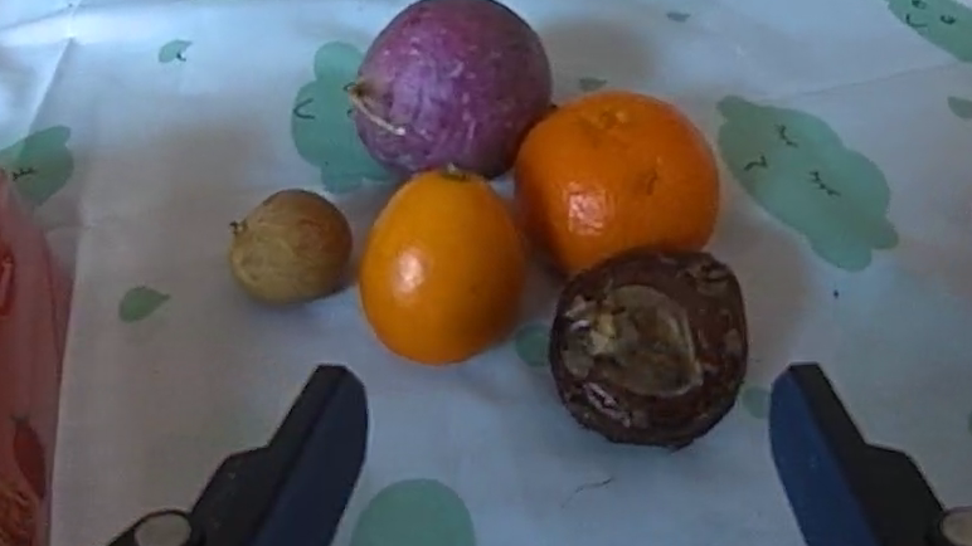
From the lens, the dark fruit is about 0.138 metres away.
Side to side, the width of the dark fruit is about 0.038 metres.
